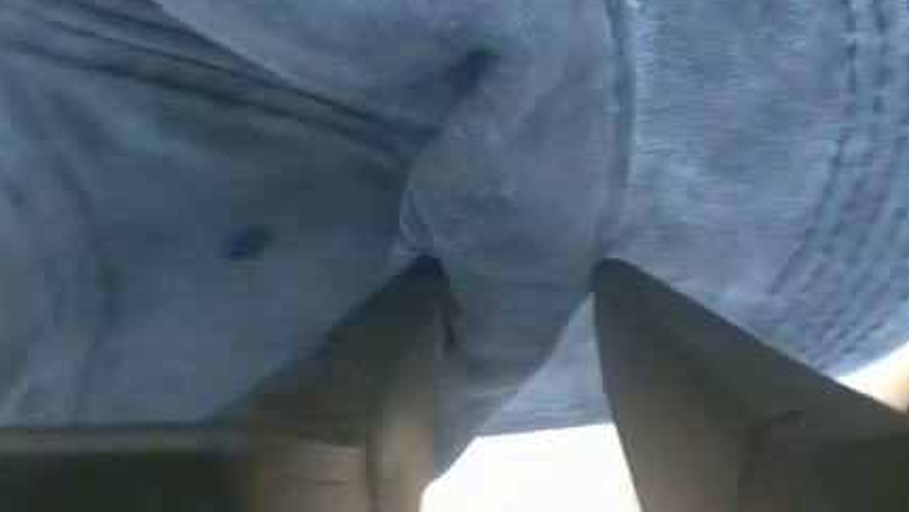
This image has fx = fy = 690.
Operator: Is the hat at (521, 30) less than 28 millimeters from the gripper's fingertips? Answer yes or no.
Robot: No
